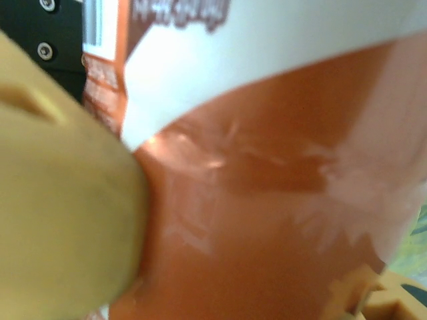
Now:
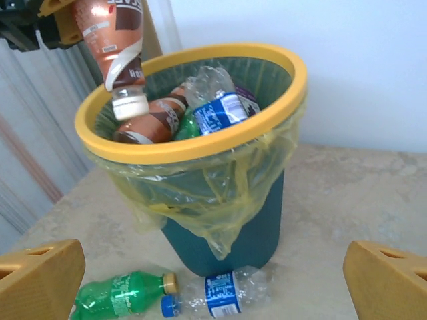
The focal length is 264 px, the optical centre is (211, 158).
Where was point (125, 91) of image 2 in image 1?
moved
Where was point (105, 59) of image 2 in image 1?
moved
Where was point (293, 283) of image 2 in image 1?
out of view
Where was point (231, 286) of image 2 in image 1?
out of view
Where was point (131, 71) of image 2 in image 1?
moved
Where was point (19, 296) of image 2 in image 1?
on the gripper
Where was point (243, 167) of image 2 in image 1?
out of view
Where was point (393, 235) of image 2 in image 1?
out of view
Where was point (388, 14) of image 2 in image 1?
out of view
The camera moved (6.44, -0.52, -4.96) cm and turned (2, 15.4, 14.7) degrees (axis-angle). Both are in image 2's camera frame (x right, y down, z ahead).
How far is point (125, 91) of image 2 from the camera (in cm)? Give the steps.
In image 1: it moved, so can't triangulate
Depth by eye ~ 23.8 cm
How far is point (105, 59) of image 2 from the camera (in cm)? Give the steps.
In image 1: it moved, so can't triangulate
Depth by eye ~ 22.5 cm
